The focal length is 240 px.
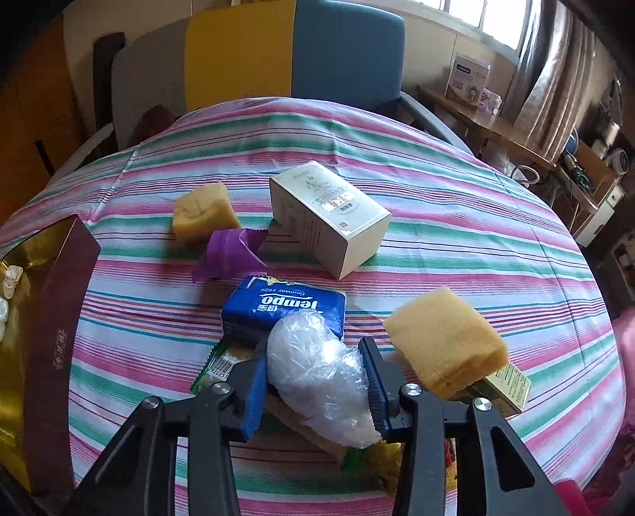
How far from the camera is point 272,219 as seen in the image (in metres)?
0.238

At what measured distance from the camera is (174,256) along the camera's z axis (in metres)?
0.203

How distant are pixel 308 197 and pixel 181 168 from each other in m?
0.225

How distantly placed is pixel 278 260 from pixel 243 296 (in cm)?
7.0

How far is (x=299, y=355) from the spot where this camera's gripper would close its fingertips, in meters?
0.032

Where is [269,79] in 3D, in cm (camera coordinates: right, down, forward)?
(-15.0, -64.4, 58.8)

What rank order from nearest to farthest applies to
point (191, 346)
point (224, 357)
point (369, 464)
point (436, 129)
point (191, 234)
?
point (369, 464) < point (224, 357) < point (191, 346) < point (191, 234) < point (436, 129)

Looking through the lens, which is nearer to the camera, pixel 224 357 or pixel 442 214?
pixel 224 357

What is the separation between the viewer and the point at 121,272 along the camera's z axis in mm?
187

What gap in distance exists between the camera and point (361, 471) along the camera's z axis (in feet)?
0.380

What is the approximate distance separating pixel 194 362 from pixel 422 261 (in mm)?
217

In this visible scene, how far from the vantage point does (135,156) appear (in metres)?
0.299

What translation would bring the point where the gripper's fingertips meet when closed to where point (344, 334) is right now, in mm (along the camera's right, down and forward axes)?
(20, 5, 47)

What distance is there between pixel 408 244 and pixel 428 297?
9.1cm

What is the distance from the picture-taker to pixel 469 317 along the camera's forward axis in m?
0.124

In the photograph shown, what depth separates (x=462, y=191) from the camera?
11.79 inches

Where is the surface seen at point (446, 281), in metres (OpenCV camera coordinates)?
(0.125, 0.004, 0.210)

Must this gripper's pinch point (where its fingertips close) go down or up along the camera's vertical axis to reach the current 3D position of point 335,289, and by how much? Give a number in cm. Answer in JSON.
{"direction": "up", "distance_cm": 2.7}

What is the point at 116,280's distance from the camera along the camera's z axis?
18.2 centimetres

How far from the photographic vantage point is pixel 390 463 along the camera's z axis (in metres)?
0.092

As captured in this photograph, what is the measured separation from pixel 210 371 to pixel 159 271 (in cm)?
12.3

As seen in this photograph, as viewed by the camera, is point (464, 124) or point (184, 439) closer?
point (184, 439)

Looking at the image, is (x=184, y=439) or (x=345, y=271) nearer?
(x=184, y=439)

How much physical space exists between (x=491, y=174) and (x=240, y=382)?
515 mm

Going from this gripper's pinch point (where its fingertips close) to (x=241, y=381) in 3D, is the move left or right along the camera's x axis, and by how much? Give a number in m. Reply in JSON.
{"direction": "left", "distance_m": 0.027}

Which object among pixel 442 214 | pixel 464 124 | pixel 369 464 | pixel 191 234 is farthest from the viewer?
pixel 464 124

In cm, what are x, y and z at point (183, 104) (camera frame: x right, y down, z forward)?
(-46.8, -61.6, 60.7)
